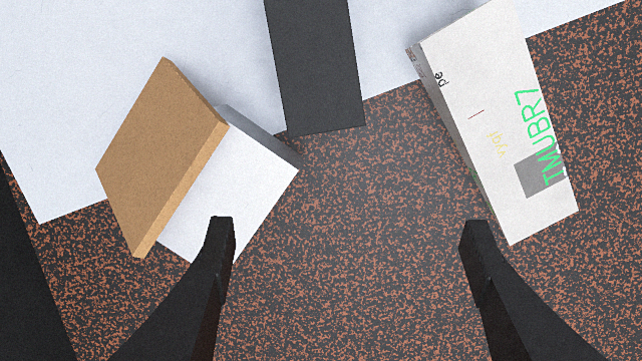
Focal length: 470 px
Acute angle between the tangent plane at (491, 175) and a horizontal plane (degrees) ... 20
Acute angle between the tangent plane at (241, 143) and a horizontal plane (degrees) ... 0
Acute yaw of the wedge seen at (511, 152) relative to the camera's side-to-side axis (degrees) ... 60
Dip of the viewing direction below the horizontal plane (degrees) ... 78
